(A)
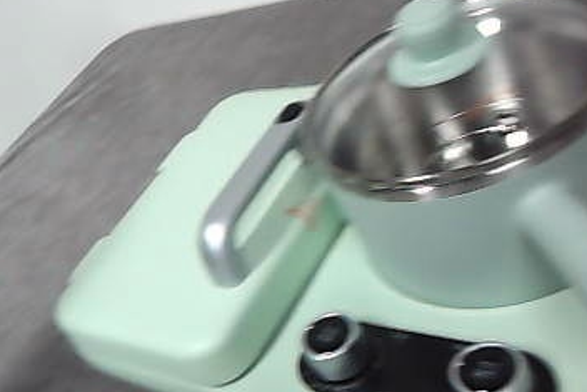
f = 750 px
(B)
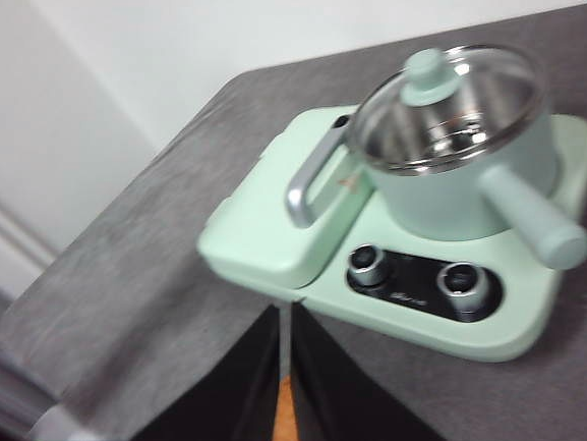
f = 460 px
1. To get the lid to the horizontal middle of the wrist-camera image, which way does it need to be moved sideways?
Left
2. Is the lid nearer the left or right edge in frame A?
Right
